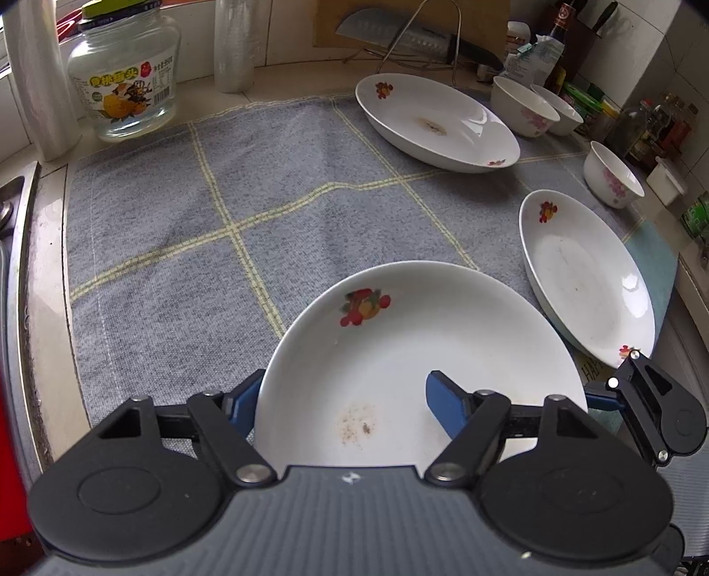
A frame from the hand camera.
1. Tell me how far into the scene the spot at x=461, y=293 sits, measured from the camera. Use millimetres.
174 mm
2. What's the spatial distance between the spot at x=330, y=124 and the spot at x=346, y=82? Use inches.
5.0 in
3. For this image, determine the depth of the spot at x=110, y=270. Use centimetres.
17.1 cm
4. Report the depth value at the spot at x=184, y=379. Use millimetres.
151 mm
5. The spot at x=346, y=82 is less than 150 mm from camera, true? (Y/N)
N
